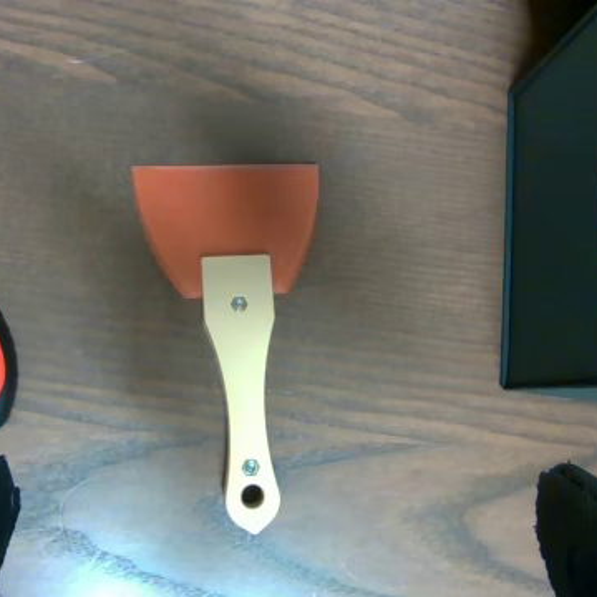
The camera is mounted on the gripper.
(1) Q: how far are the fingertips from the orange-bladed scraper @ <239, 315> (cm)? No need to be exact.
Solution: ~16 cm
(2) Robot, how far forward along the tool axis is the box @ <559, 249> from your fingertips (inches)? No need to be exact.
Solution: ~7 in
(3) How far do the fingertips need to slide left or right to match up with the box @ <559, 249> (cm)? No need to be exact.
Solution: 13 cm to the right
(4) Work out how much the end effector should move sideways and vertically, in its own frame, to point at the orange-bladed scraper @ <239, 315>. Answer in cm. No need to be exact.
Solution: 2 cm to the left and 5 cm down
